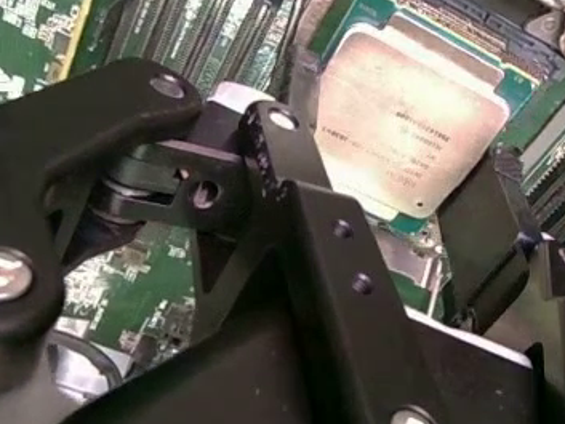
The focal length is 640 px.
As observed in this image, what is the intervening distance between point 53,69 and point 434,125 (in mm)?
98

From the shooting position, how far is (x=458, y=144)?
144 millimetres

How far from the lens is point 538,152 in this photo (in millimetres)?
166

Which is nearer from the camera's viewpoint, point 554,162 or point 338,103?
point 338,103

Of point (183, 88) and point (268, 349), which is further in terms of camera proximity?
point (183, 88)

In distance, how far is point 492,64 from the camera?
0.14 m

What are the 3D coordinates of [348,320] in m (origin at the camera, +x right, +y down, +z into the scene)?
(0.008, 0.012, 0.072)

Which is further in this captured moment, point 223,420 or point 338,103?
point 338,103

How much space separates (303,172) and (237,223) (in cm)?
1.8

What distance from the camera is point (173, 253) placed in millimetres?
207

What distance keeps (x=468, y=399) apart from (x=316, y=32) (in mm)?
99

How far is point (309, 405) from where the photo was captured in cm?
7.0

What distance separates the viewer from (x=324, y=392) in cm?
6.8

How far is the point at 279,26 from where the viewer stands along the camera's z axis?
15.2cm

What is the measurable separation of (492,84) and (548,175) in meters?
0.05

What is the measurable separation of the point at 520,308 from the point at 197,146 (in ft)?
0.21

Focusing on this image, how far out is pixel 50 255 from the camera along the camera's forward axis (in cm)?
6.9

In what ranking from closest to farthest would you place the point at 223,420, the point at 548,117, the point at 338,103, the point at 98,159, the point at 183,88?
the point at 223,420
the point at 98,159
the point at 183,88
the point at 338,103
the point at 548,117

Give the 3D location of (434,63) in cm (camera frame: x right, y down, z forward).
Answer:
(3.3, -3.3, 13.5)

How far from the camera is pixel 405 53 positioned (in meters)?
0.13

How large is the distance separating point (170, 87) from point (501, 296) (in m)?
0.07

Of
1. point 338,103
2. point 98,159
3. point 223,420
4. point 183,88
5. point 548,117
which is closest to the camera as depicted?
point 223,420

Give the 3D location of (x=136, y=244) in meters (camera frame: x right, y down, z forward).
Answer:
(-0.045, 0.010, 0.206)
